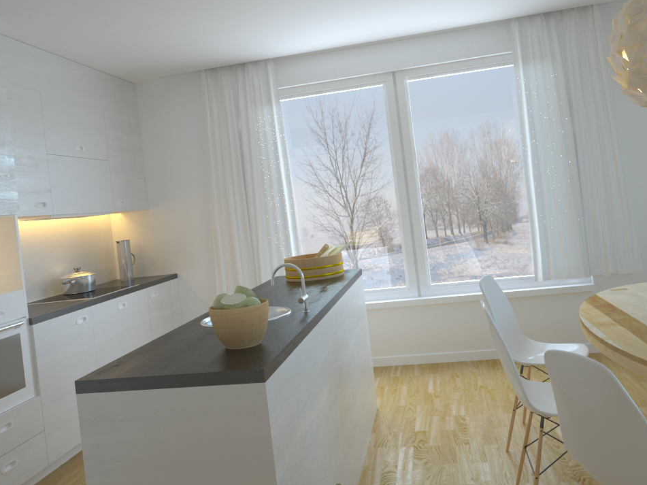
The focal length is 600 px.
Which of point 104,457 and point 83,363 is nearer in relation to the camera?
point 104,457

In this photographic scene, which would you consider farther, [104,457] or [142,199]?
[142,199]

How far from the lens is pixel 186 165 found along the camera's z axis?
17.5ft

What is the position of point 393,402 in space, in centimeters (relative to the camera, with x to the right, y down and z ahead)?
(48, 110, 423)

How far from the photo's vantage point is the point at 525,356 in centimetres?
334

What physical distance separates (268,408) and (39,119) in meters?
3.13

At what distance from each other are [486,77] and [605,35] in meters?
0.94

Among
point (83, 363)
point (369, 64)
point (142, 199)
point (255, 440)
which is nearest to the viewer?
point (255, 440)

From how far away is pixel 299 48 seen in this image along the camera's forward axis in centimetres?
483

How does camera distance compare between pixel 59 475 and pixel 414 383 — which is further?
pixel 414 383

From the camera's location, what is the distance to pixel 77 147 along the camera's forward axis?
4428mm

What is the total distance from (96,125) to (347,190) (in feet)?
6.94

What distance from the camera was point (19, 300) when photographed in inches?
134

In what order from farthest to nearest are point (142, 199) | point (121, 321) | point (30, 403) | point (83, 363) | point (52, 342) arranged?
point (142, 199), point (121, 321), point (83, 363), point (52, 342), point (30, 403)

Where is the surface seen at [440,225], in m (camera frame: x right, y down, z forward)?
(0.99, -0.15, 5.08)

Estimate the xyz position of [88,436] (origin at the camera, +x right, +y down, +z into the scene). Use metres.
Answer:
(-0.71, 0.59, 1.86)

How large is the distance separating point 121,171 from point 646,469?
439 centimetres

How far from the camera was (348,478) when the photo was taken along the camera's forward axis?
9.35 feet

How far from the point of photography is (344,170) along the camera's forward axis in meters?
5.19

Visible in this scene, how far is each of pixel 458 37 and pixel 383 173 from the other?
127cm

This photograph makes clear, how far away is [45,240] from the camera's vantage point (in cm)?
457

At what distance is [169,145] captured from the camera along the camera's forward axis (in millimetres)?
5359

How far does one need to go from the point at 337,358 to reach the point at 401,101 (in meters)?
2.83
